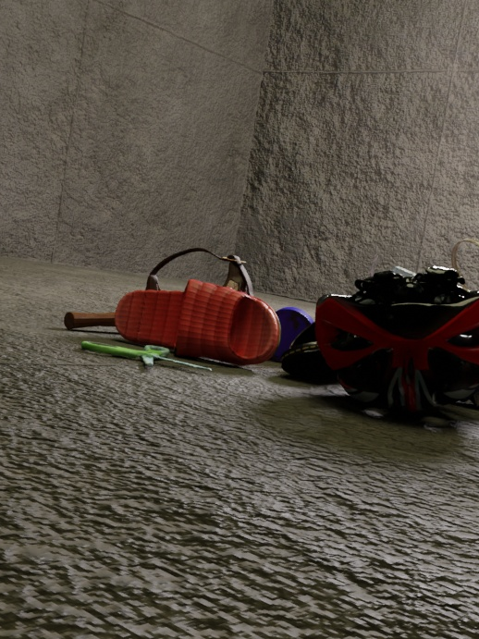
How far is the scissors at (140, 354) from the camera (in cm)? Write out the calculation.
Opposite edges: (81, 342), (211, 370)
Real size parallel to the image plane ≈ 16.0 cm
Size in pixels = √((211 − 81)² + (370 − 342)²) = 133 px
Focal length ≈ 850 px
Distance = focal length × real size / size in pixels = 850 × 16.0 / 133 = 102.3 cm
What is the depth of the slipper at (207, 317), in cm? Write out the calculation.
Opposite edges: (118, 302), (279, 340)
Real size parallel to the image plane ≈ 22.0 cm
Size in pixels = √((279 − 118)² + (340 − 302)²) = 165 px
Distance = focal length × real size / size in pixels = 850 × 22.0 / 165 = 113.3 cm
